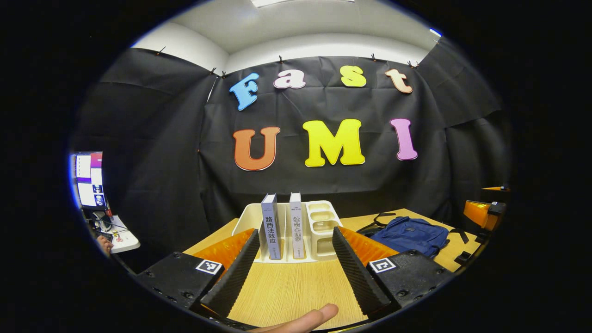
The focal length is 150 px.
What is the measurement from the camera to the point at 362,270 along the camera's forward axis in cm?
6.3

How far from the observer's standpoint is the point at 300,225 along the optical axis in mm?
394

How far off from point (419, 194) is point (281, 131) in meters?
0.935

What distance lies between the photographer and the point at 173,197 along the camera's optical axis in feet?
2.025

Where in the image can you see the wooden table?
(296, 289)

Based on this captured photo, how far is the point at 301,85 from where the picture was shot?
34.57 inches

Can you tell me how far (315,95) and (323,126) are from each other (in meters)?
0.277

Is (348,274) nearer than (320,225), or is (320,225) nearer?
(348,274)

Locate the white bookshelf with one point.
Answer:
(246, 217)

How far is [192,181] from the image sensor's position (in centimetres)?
76.7

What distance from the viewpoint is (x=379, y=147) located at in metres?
0.750

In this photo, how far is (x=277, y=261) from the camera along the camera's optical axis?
1.238ft

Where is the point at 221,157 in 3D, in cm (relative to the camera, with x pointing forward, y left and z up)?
(84.3, 46.9, 8.0)

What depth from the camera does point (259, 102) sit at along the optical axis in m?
0.896

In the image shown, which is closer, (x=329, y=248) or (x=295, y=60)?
(x=329, y=248)

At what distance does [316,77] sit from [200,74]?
38.41 inches

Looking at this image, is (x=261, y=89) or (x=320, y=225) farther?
(x=261, y=89)

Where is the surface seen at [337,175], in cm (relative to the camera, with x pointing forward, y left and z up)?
(78.8, -23.5, -4.6)

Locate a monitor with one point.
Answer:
(89, 179)

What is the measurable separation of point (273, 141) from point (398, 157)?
754 mm
